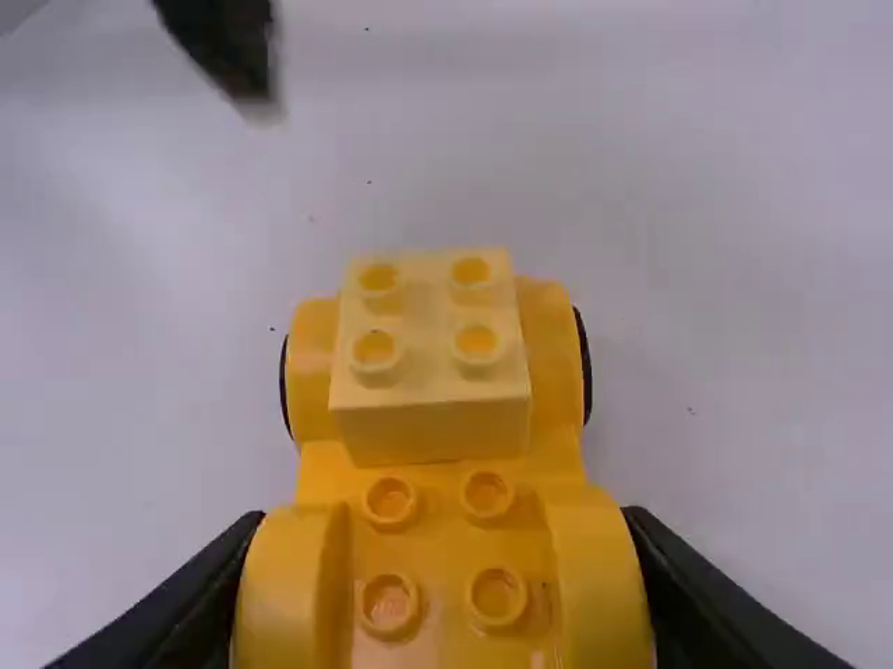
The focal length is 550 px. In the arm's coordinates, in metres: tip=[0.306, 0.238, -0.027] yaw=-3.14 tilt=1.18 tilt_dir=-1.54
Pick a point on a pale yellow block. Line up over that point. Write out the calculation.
Pale yellow block: pixel (430, 356)
Spot straight below the gripper: (452, 541)
Error right in the picture ≈ -0.001 m
Error up in the picture ≈ 0.014 m
Picture right, in the arm's axes = (cos(yaw), sin(yaw)) = (cos(-3.14), sin(-3.14)) = (-1.000, -0.002)
Picture up, in the arm's axes = (-sin(yaw), cos(yaw)) = (0.002, -1.000)
Move = error right × picture right + error up × picture up = -0.001 × (-1.000, -0.002) + 0.014 × (0.002, -1.000) = (0.001, -0.014) m
Target = tip + move = (0.306, 0.238) + (0.001, -0.014) = (0.307, 0.224) m
Length of the move = √(0.001² + (-0.014)²) = 0.014 m
Lined up before the move (within 0.02 m)? 0.014 < 0.02, so yes
